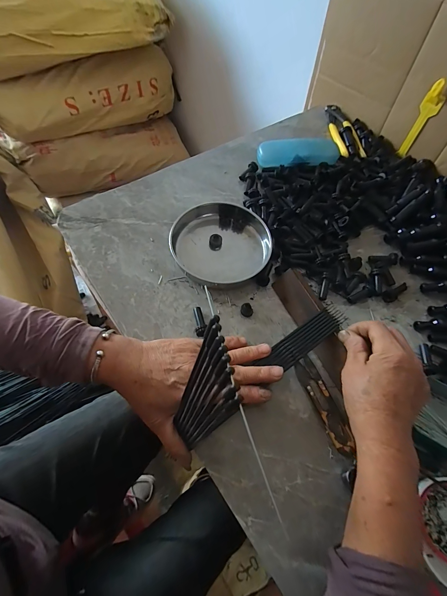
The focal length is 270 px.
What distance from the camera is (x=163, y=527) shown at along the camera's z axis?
44.8 cm

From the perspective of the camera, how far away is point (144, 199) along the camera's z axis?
1.470 feet

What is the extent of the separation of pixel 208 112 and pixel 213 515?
1.477 metres

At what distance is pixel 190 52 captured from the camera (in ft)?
3.656

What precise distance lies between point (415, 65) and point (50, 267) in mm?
1147

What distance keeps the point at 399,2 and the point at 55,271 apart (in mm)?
1145

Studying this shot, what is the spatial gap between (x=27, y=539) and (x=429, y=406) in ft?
1.725

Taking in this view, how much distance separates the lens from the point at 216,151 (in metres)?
0.513

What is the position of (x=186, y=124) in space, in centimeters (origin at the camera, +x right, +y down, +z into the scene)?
(-17.2, -80.6, 126.9)

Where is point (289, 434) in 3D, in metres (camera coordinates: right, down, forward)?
(0.073, 0.151, 0.301)

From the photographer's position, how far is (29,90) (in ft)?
2.708

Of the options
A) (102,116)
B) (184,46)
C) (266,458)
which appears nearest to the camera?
(266,458)

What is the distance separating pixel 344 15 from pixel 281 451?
2.488ft

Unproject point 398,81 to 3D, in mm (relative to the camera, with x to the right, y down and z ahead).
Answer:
(324, -402, 506)

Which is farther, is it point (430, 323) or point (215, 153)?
point (215, 153)

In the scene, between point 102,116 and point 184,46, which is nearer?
point 102,116

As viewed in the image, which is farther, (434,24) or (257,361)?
(434,24)

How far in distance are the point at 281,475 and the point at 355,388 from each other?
0.393ft

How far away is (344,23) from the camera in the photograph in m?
0.527

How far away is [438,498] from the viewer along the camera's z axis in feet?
0.913

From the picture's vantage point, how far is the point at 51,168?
0.972 meters

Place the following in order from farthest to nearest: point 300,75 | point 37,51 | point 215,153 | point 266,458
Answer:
1. point 300,75
2. point 37,51
3. point 215,153
4. point 266,458

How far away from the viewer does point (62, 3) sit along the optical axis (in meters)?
0.726
